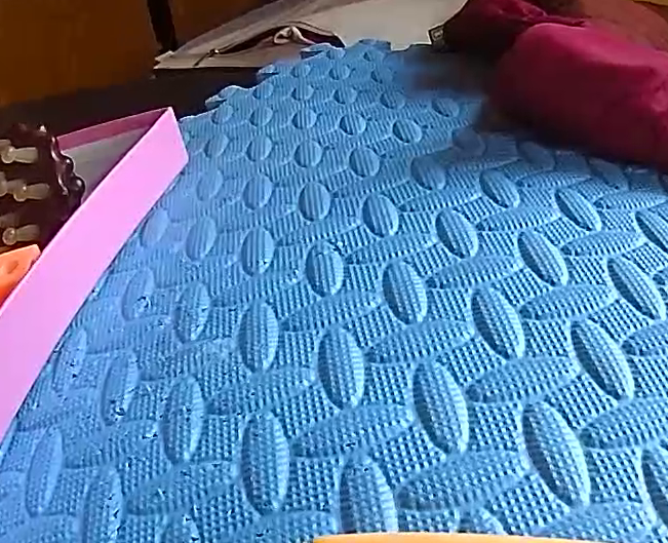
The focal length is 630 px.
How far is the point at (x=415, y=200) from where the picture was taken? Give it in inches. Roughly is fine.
Its depth is about 9 in.
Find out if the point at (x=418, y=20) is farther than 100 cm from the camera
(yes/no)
No
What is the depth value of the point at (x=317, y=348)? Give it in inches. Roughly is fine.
Close to 7 in.
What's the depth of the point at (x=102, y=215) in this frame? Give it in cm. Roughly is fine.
Close to 24 cm.
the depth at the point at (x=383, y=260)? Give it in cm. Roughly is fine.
Its depth is about 21 cm.
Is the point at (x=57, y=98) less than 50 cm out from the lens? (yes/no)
No
